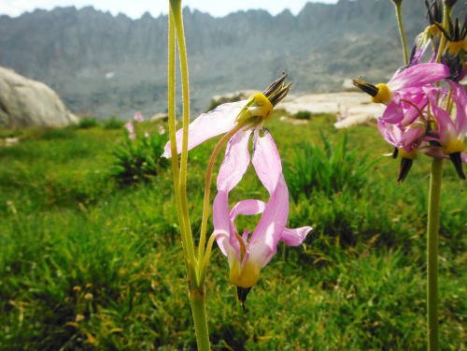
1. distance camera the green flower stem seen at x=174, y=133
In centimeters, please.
8.2 centimetres.
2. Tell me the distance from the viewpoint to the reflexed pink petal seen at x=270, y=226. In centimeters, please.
8.4 centimetres.
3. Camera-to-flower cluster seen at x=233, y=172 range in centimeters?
8.6 centimetres.
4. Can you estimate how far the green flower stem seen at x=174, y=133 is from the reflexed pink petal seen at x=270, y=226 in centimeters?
2.6 centimetres.
